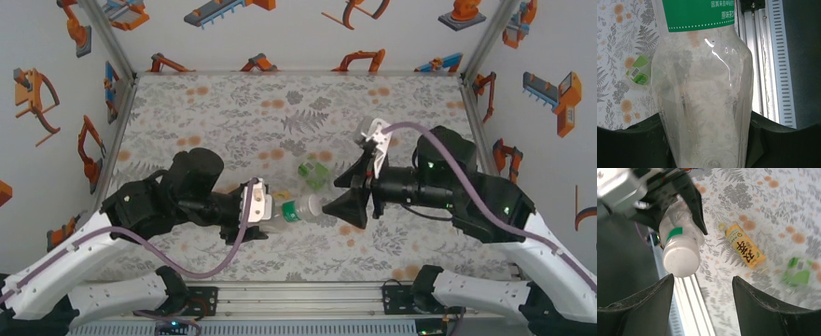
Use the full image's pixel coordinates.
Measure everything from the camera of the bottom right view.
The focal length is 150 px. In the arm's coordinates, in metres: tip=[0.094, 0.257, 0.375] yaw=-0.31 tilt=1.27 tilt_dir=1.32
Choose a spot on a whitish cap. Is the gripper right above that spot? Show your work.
Whitish cap: pixel (681, 259)
Spot straight below the gripper: (727, 308)
Error right in the picture ≈ -0.021 m
Error up in the picture ≈ 0.020 m
Picture right, in the arm's axes = (cos(yaw), sin(yaw)) = (cos(-0.31), sin(-0.31)) = (0.952, -0.305)
Picture up, in the arm's axes = (-sin(yaw), cos(yaw)) = (0.305, 0.952)
Move = error right × picture right + error up × picture up = -0.021 × (0.952, -0.305) + 0.020 × (0.305, 0.952) = (-0.014, 0.025) m
Goal = tip + move = (0.094, 0.257) + (-0.014, 0.025) = (0.080, 0.282) m
Length of the move = √((-0.014)² + 0.025²) = 0.029 m
Lined up (within 0.02 m)? 0.029 ≥ 0.02, so no
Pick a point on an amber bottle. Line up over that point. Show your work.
Amber bottle: pixel (745, 248)
Spot straight below the gripper: (727, 308)
Error right in the picture ≈ 0.071 m
Error up in the picture ≈ 0.178 m
Picture right, in the arm's axes = (cos(yaw), sin(yaw)) = (cos(-0.31), sin(-0.31)) = (0.952, -0.305)
Picture up, in the arm's axes = (-sin(yaw), cos(yaw)) = (0.305, 0.952)
Move = error right × picture right + error up × picture up = 0.071 × (0.952, -0.305) + 0.178 × (0.305, 0.952) = (0.122, 0.148) m
Goal = tip + move = (0.094, 0.257) + (0.122, 0.148) = (0.216, 0.405) m
Length of the move = √(0.122² + 0.148²) = 0.192 m
Already lined up (within 0.02 m)? 0.192 ≥ 0.02, so no
